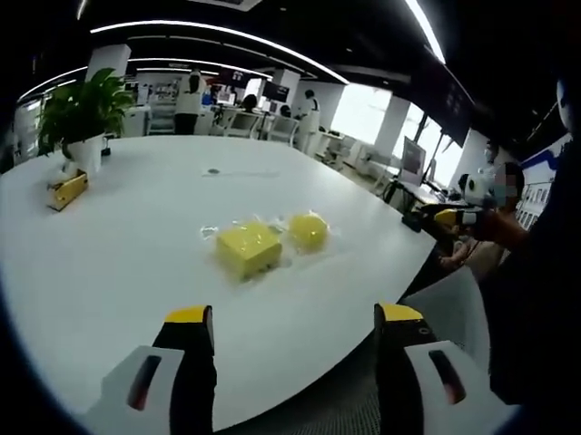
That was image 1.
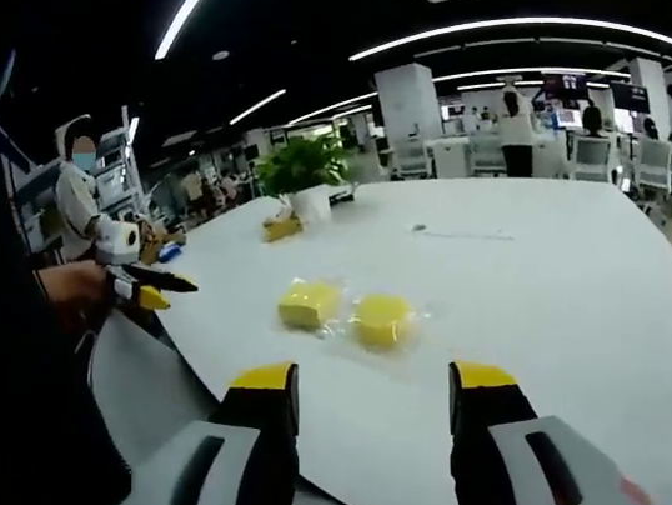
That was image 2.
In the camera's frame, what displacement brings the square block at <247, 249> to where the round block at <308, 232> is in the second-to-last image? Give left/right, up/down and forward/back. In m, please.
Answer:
right by 0.096 m, then up by 0.018 m, then forward by 0.098 m
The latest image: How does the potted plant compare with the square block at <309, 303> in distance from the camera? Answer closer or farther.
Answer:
farther
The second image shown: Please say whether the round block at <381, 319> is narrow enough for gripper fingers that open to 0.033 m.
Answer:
no
